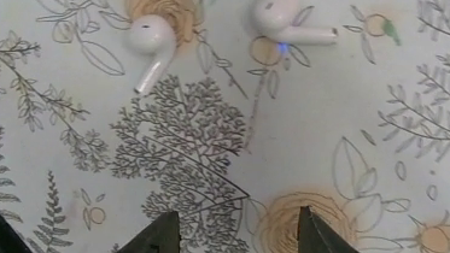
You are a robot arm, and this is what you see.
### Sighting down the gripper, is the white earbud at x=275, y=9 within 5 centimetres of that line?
Yes.

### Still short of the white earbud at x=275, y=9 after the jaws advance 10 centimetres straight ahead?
No.

